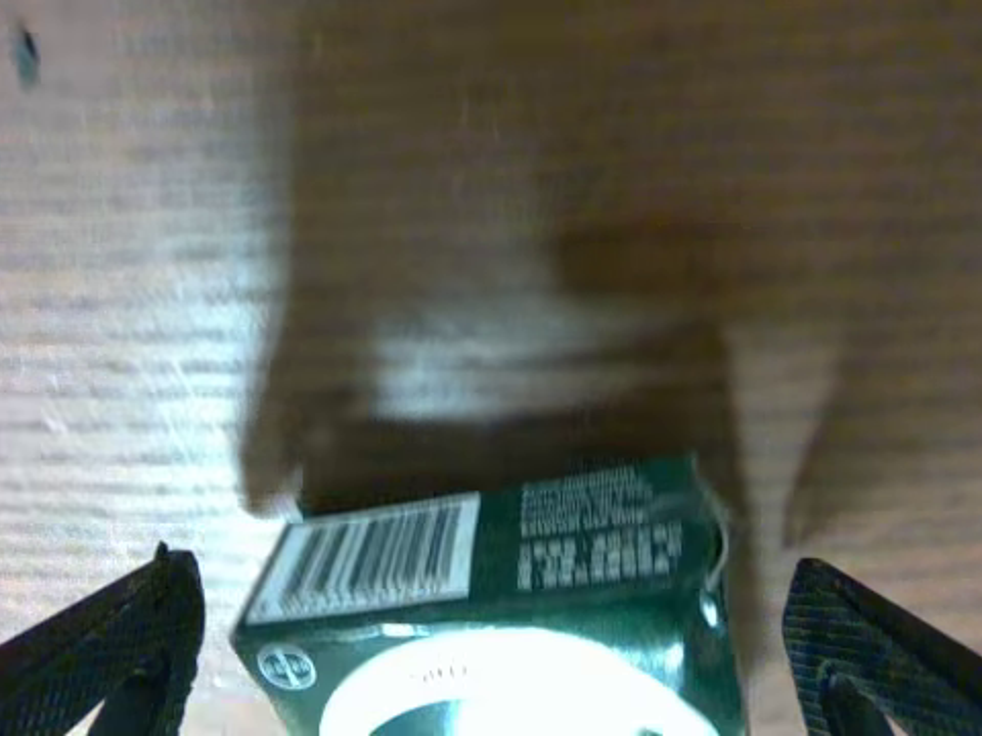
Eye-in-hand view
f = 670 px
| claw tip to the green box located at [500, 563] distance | 1.9 centimetres |
